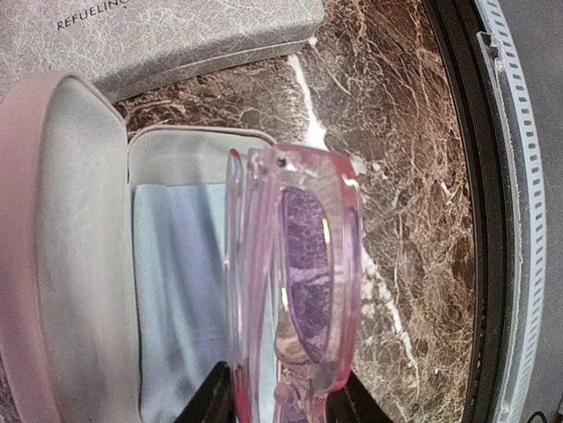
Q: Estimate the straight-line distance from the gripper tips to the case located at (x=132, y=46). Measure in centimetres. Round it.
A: 13
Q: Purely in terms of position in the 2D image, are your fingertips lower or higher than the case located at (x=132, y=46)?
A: lower
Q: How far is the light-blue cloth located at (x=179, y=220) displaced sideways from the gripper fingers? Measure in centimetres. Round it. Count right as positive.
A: -4
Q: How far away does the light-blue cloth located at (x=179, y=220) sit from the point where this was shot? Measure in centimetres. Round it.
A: 13
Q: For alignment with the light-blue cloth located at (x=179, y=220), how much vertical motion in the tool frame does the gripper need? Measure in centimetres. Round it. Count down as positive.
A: -3
